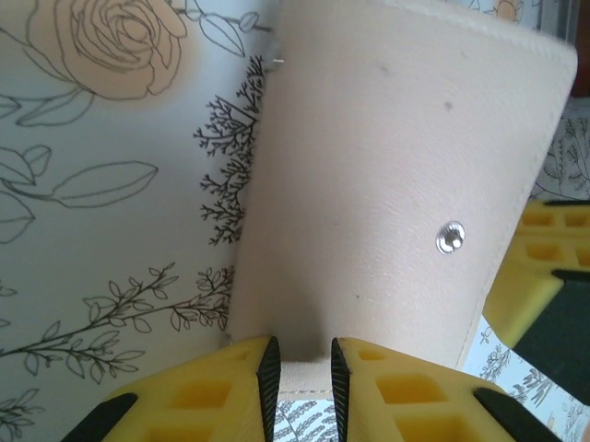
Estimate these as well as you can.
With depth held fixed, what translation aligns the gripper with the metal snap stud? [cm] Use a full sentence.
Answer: To aim the arm at the metal snap stud, jog it 3.8 cm to the right and 2.7 cm up.
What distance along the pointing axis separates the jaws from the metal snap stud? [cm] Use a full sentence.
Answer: The approach depth from the fingertips to the metal snap stud is about 1.4 cm.
